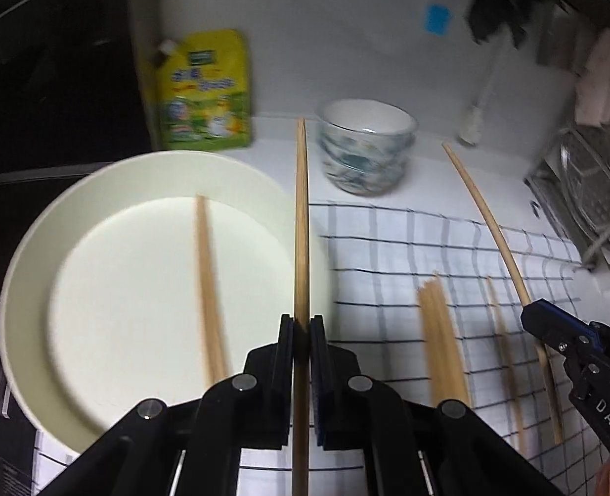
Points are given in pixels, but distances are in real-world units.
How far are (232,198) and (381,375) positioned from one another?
0.751 ft

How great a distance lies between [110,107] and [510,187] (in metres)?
0.661

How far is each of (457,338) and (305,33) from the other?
1.334 feet

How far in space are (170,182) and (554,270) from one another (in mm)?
540

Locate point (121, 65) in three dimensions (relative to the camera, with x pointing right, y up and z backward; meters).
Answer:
(-0.215, 0.215, -0.260)

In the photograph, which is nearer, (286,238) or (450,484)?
(450,484)

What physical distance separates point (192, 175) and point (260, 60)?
195 mm

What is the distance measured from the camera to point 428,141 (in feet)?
1.462

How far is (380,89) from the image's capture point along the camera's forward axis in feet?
1.269

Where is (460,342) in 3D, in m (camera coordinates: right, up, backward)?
(0.163, -0.099, -0.277)

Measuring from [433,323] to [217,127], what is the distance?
1.211 feet

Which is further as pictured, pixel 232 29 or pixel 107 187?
pixel 232 29

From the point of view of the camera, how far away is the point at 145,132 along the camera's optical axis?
1.116 ft

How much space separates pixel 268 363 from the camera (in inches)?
3.57

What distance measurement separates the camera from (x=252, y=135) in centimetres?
43.5

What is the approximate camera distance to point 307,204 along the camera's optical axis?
15.9cm

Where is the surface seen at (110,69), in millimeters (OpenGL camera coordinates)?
(-232, 214, -260)

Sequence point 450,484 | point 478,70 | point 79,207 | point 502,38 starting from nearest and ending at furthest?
1. point 450,484
2. point 79,207
3. point 502,38
4. point 478,70

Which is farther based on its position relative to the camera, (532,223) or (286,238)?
(532,223)

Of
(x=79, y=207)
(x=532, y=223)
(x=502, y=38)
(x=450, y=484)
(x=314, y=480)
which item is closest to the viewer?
(x=450, y=484)

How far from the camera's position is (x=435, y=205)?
401 mm

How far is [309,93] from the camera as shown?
1.292ft

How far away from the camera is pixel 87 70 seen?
25.2cm
